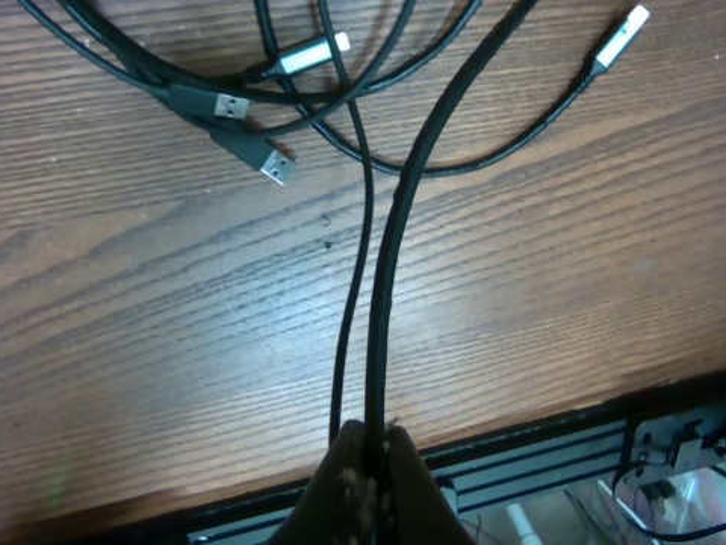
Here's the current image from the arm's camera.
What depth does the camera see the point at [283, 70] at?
206 mm
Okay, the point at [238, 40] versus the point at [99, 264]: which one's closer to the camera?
the point at [238, 40]
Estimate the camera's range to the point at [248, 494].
330 mm
